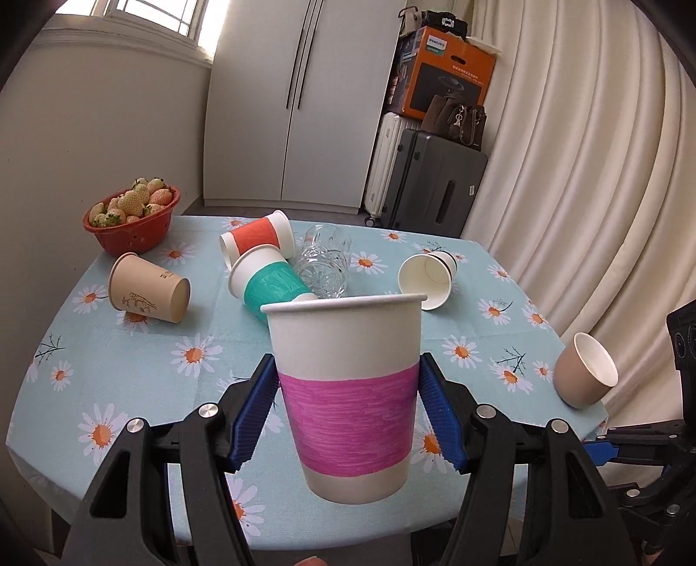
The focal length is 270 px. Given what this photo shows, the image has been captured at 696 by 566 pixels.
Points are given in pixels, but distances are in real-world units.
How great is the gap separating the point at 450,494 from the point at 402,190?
4.096 ft

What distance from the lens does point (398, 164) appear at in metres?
1.226

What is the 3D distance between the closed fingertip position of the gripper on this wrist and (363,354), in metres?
0.046

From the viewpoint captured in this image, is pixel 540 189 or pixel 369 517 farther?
pixel 540 189

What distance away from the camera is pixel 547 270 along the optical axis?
2.663 ft

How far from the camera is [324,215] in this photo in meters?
1.602

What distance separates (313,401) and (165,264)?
0.362m

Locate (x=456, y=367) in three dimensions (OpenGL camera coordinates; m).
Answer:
(0.124, -0.089, -0.288)

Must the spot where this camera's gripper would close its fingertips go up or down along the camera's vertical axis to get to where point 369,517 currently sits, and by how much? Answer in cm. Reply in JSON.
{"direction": "down", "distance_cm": 13.5}

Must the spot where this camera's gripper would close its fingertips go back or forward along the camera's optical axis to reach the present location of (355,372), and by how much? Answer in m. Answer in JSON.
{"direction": "back", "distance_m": 0.044}

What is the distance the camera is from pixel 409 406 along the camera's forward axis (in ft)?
0.327

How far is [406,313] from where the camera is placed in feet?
0.307

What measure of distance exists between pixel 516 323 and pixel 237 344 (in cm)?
40.8

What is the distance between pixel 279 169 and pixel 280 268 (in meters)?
1.385

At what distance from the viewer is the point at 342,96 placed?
47.37 inches

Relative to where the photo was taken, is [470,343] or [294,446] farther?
[470,343]

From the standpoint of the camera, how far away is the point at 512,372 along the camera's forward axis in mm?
292

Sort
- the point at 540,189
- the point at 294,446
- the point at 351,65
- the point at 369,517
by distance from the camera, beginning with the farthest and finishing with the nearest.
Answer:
1. the point at 351,65
2. the point at 540,189
3. the point at 294,446
4. the point at 369,517

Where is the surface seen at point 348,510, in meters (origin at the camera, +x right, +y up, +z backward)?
(-0.001, -0.164, -0.152)

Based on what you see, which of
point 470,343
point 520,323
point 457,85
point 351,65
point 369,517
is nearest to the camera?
point 369,517

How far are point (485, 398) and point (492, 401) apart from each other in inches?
0.43

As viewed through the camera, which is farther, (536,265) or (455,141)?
(455,141)

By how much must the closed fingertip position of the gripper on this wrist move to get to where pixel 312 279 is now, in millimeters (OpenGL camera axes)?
(-43, 49, -179)

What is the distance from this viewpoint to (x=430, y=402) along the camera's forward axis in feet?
0.318

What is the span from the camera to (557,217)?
2.421 ft

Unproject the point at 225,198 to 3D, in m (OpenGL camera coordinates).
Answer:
(-0.762, 0.569, -1.461)
